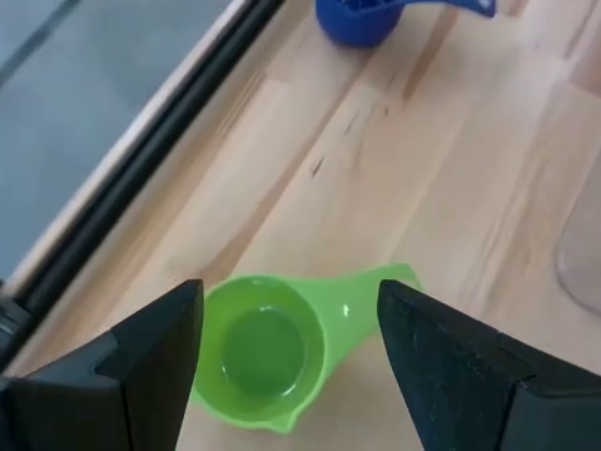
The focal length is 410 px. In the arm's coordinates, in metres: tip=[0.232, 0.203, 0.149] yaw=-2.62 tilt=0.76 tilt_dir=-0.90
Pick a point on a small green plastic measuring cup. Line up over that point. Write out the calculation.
Small green plastic measuring cup: pixel (286, 325)
Where the gripper would land: (311, 355)
Error right in the picture ≈ -0.015 m
Error up in the picture ≈ 0.019 m
Picture right, in the arm's axes = (cos(yaw), sin(yaw)) = (cos(-2.62), sin(-2.62)) = (-0.867, -0.498)
Picture up, in the arm's axes = (-sin(yaw), cos(yaw)) = (0.498, -0.867)
Move = error right × picture right + error up × picture up = -0.015 × (-0.867, -0.498) + 0.019 × (0.498, -0.867) = (0.022, -0.009) m
Target = tip + move = (0.232, 0.203) + (0.022, -0.009) = (0.254, 0.194) m
Length of the move = √(0.022² + (-0.009)²) = 0.024 m
Lined up before the move (within 0.02 m)? 0.024 ≥ 0.02, so no
